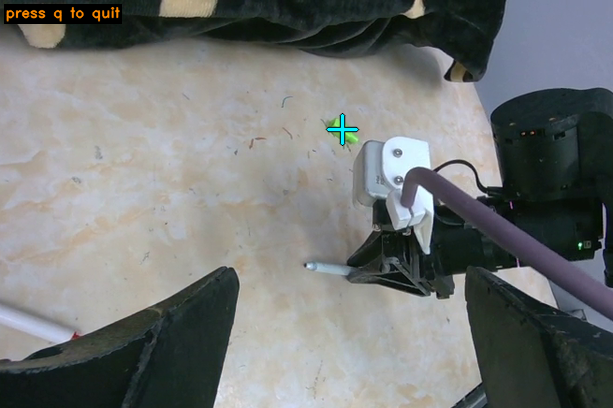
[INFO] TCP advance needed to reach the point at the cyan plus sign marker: 28.2 cm.
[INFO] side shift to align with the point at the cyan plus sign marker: Left 1.0 cm.
